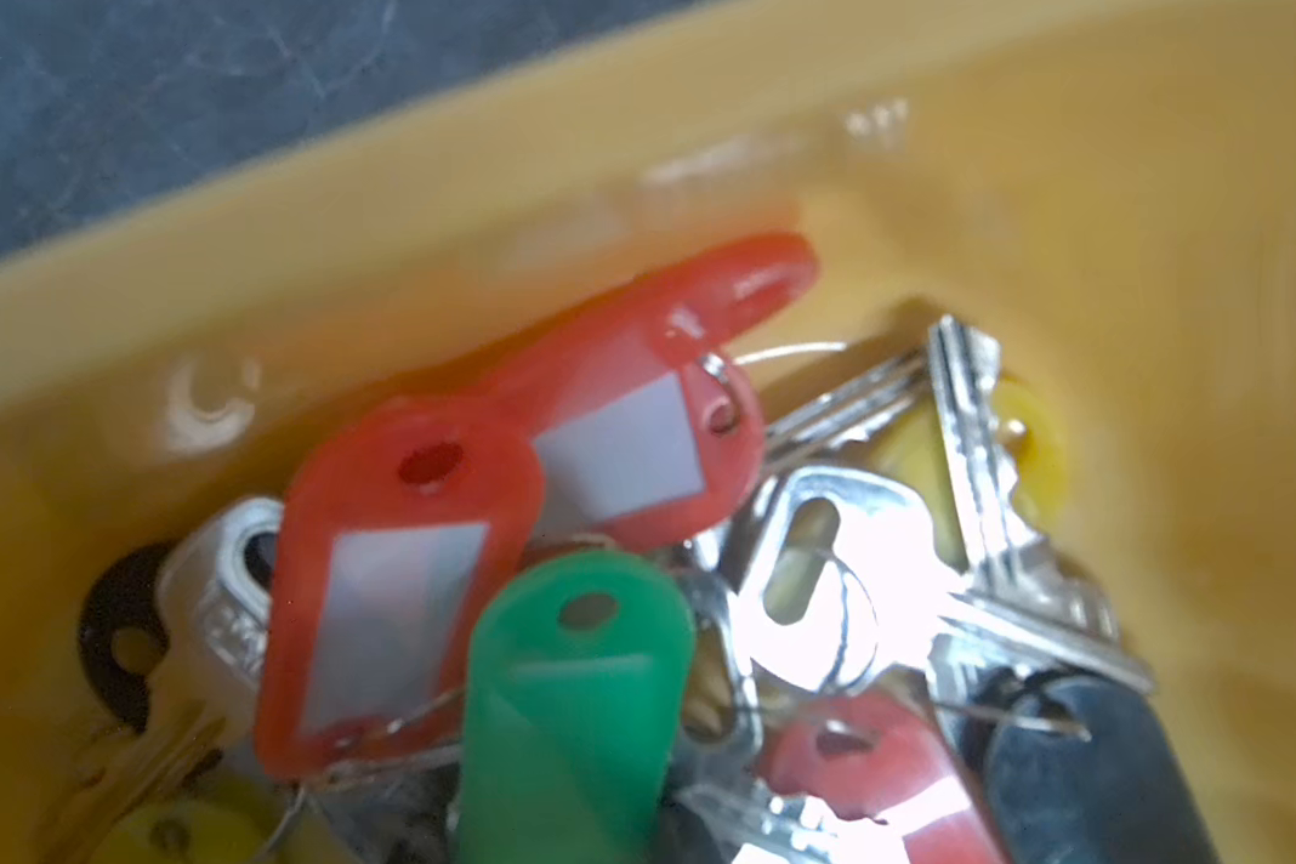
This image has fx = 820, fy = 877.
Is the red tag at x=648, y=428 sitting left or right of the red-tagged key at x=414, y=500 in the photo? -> Right.
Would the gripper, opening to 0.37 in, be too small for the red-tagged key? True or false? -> True.
